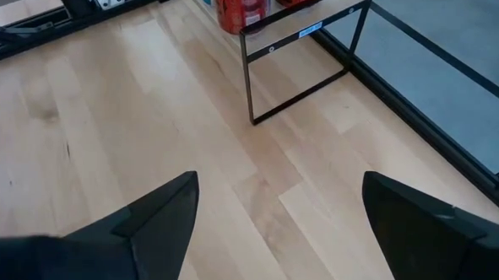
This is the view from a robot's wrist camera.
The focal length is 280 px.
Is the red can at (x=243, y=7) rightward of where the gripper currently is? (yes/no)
No
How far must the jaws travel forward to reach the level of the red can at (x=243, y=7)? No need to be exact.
23 cm
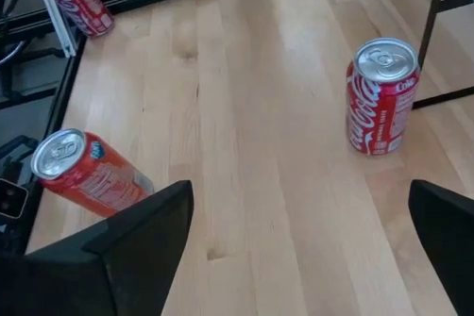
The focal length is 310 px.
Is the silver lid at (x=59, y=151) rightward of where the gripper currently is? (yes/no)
No
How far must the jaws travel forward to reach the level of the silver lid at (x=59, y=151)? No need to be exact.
17 cm
